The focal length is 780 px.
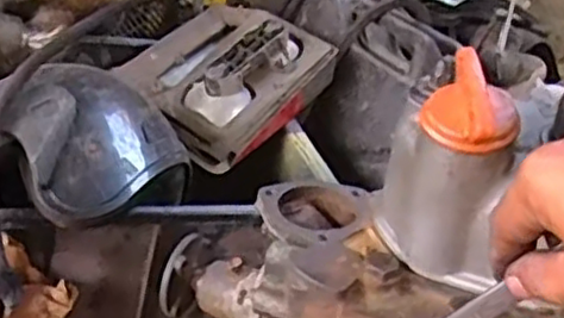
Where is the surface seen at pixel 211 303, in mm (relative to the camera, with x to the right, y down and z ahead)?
(-53, 109, 584)

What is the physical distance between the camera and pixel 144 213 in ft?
2.508

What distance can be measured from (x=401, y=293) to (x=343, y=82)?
0.601 meters

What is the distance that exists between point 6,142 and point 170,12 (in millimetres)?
464

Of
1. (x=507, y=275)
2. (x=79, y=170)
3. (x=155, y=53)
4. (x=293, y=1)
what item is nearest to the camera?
(x=507, y=275)

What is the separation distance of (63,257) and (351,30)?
1.641 feet

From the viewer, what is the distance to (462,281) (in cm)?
46.3

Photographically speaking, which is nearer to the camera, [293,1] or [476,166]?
[476,166]

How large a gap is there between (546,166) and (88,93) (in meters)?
0.580

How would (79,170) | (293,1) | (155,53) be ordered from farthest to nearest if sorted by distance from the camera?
(293,1)
(155,53)
(79,170)

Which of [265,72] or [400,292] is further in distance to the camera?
[265,72]

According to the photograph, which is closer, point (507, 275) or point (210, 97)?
point (507, 275)

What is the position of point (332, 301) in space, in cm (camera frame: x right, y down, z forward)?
(3.0, 8.4, 46.1)

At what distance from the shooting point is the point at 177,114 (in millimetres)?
924

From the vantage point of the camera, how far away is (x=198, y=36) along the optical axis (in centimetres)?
104.2

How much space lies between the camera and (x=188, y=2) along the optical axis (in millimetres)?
1143

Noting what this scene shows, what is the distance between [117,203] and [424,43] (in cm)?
47.9

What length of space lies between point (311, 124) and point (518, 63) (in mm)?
453

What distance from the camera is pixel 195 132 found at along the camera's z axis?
0.918 metres

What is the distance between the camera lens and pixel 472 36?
1248 mm

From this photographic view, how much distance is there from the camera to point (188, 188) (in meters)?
0.875

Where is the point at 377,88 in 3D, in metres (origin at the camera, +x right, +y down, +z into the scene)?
(0.122, -0.089, 1.003)

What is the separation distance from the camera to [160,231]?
787 millimetres
